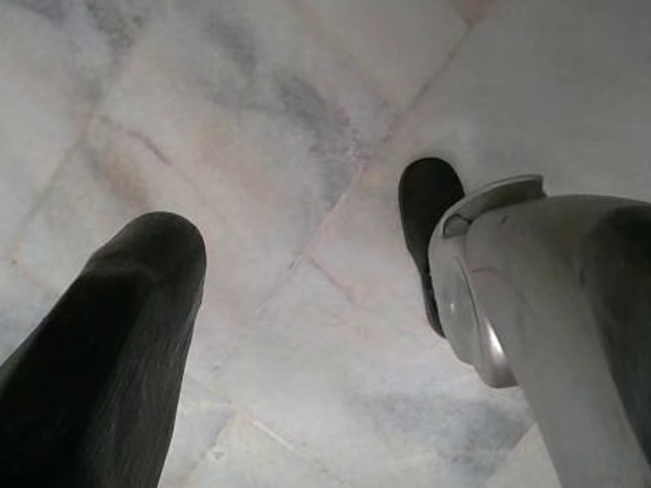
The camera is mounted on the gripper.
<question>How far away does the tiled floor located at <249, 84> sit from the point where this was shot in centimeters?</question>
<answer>Around 55.9 cm.</answer>
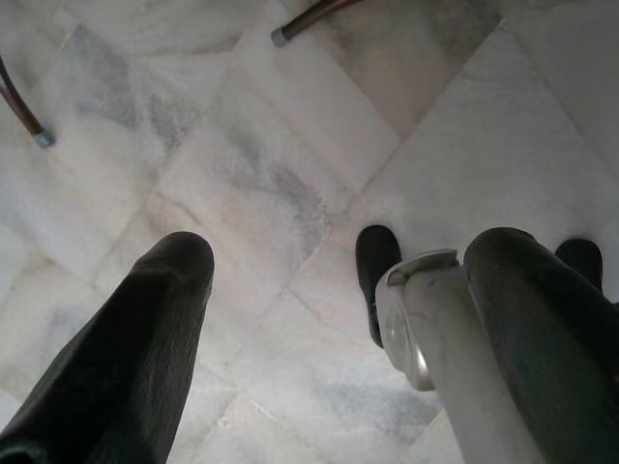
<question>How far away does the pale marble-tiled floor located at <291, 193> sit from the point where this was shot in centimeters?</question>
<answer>Around 57.6 cm.</answer>
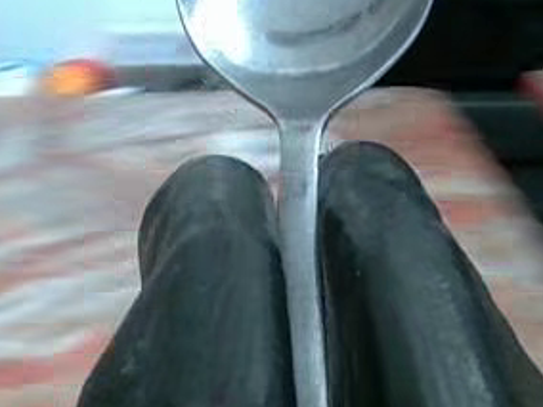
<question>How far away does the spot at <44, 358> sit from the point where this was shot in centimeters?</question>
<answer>Around 30.2 cm.</answer>
